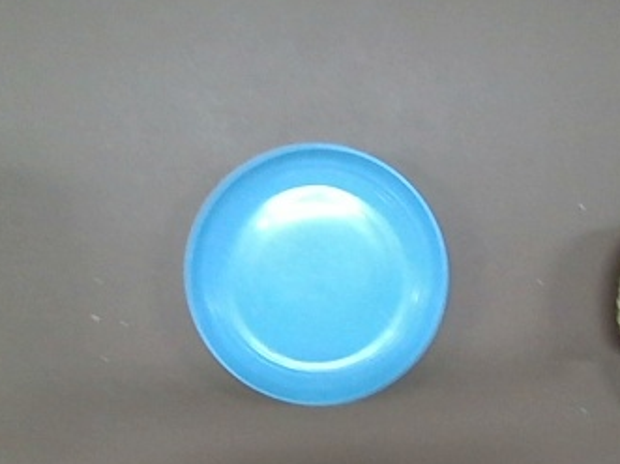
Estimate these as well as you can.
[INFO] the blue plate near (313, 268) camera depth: 569 millimetres.
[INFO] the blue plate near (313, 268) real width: 199 millimetres.
